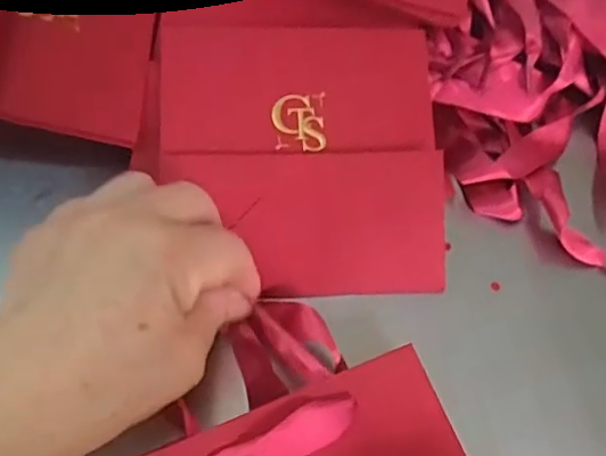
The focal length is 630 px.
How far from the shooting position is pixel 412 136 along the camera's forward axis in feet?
1.070

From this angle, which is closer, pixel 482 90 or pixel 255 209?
pixel 255 209

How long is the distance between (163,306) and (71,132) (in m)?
0.131

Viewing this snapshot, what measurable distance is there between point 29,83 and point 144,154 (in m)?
0.062

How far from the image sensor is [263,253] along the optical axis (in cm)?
30.2

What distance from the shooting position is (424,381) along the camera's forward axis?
0.276 metres

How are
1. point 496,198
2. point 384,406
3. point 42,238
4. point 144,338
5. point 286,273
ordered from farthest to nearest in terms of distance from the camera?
point 496,198 > point 286,273 > point 384,406 > point 42,238 > point 144,338

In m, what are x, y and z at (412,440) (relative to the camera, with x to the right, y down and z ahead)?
(0.046, 0.088, 0.261)

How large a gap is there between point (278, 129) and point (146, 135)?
0.067m

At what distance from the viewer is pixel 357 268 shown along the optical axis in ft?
1.030

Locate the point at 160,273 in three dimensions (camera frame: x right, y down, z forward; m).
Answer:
(-0.050, 0.016, 0.220)

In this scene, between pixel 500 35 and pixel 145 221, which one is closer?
pixel 145 221

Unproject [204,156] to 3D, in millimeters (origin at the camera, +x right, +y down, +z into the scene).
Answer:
(-49, -36, 317)

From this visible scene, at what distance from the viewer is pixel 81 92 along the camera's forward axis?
31.0 centimetres

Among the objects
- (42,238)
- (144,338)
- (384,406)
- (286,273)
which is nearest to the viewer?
(144,338)

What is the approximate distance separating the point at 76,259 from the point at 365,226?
143mm

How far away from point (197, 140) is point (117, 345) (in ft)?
0.446

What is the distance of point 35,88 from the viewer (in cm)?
29.9

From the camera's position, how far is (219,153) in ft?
1.044

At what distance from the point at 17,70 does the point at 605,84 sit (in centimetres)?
33.6

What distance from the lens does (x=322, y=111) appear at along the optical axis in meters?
0.327

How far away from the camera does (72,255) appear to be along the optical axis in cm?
22.6

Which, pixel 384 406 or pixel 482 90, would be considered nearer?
pixel 384 406
